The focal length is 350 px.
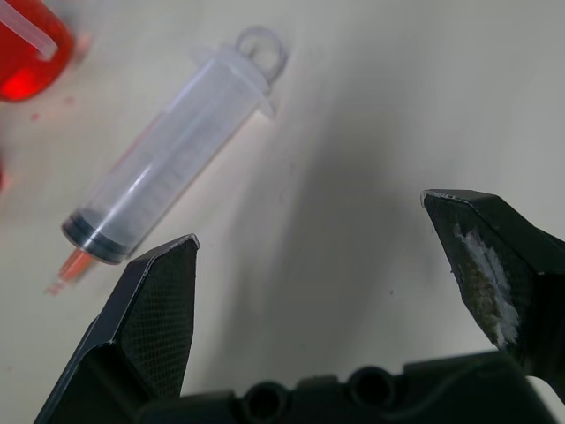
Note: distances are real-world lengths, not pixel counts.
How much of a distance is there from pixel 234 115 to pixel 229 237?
7.1cm

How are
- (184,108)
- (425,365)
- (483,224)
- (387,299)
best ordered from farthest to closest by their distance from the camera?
1. (184,108)
2. (387,299)
3. (483,224)
4. (425,365)

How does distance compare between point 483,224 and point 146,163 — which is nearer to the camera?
point 483,224

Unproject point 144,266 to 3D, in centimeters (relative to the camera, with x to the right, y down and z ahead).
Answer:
(-2.9, 1.2, 7.6)

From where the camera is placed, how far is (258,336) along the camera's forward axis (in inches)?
6.12

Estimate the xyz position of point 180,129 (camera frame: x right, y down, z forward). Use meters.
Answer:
(-0.055, -0.047, 0.197)

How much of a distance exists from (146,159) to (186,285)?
0.123 m

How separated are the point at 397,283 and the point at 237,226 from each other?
0.081m

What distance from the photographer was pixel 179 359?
0.079m

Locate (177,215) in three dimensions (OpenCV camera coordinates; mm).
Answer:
(-53, 2, 182)

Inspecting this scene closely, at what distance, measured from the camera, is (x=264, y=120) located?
195 mm

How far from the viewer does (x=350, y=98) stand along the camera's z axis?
193 mm

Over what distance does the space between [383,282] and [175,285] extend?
0.098 m

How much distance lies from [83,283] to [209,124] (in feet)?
0.353

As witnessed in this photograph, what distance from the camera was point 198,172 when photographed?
0.190 metres

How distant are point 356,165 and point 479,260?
0.359ft

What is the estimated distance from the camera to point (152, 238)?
7.06 inches

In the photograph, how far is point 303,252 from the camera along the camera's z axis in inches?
6.60

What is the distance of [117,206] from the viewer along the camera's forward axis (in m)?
0.186

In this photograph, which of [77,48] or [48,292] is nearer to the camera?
[48,292]

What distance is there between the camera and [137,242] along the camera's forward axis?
0.591 feet

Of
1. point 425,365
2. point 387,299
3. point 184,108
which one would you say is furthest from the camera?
point 184,108
